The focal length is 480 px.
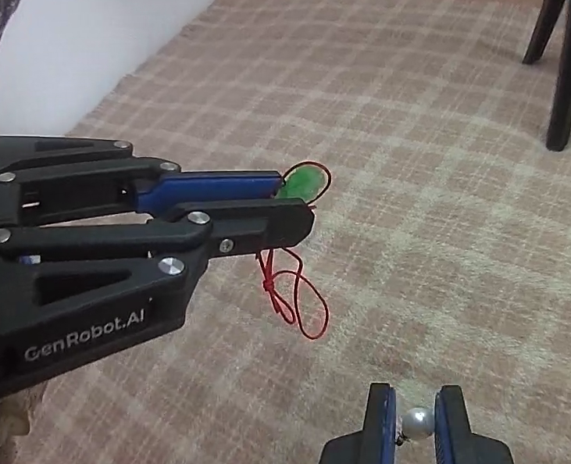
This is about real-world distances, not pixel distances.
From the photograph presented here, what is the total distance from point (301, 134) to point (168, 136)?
0.449 feet

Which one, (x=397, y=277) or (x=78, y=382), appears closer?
(x=397, y=277)

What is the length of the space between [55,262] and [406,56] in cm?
36.6

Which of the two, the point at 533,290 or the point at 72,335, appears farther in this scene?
the point at 533,290

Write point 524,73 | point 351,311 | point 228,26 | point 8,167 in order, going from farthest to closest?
point 228,26 > point 524,73 > point 351,311 > point 8,167

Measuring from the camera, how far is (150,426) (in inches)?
9.92

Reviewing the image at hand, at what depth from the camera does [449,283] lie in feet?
0.786

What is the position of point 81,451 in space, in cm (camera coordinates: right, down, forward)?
(-13.4, 12.8, 25.8)

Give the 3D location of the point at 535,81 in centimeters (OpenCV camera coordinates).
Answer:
(19.0, -12.4, 33.1)

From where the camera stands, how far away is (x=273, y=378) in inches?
9.54

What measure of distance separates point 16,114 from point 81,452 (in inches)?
15.24

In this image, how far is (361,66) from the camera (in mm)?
407

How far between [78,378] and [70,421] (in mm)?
30

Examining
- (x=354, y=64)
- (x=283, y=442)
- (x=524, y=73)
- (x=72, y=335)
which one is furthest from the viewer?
(x=354, y=64)

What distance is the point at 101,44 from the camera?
0.534 m

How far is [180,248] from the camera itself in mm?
134

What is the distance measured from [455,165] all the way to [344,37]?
0.226 m

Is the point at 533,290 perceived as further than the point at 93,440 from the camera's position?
No

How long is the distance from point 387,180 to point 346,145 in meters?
0.051

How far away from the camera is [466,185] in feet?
0.915

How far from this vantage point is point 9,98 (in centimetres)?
46.2

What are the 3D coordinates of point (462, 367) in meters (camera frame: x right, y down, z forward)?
(0.082, 0.064, 0.208)

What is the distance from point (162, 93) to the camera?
0.497m
